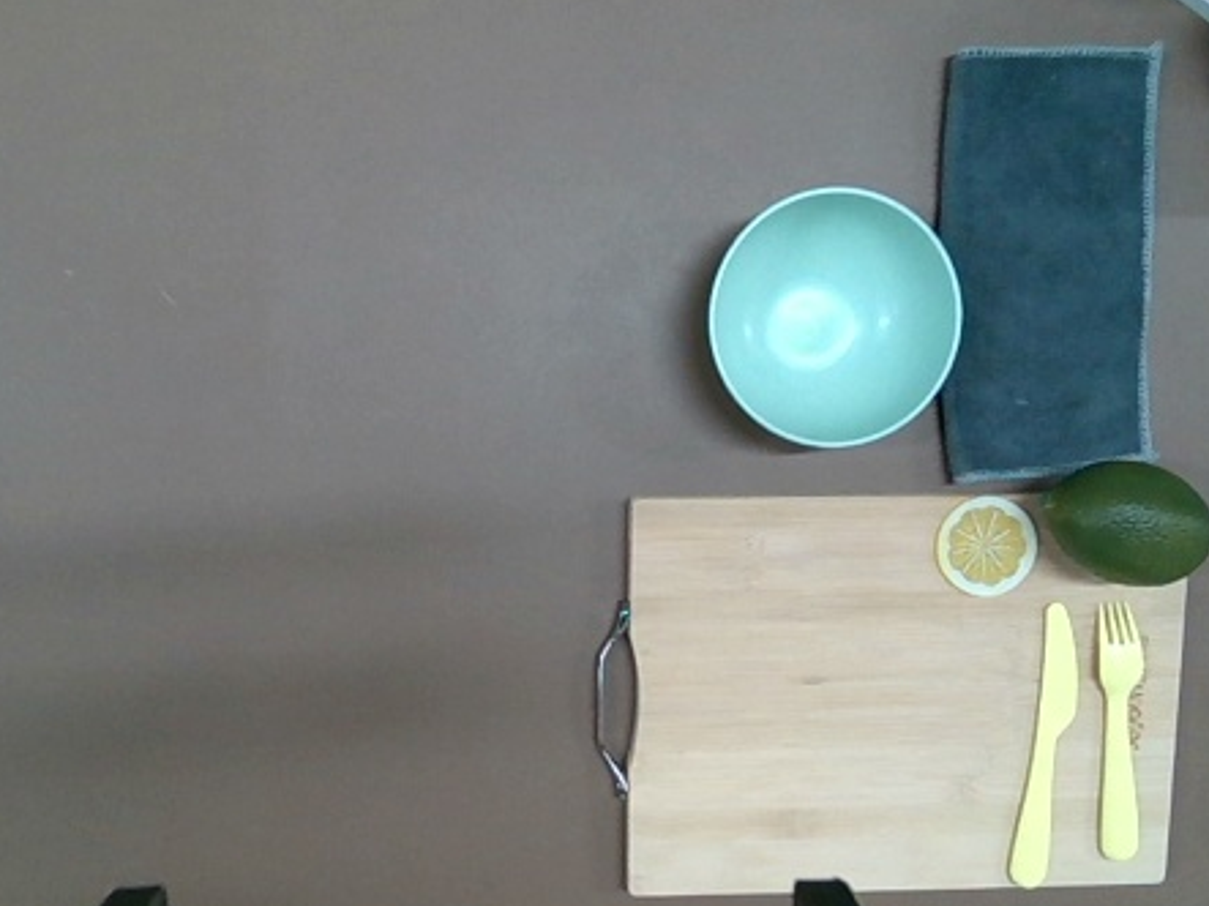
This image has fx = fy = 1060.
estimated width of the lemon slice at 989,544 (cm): 5.8
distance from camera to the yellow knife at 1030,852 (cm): 62.9
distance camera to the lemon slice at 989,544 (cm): 60.6
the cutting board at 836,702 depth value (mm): 615
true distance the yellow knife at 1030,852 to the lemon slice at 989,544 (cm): 19.1
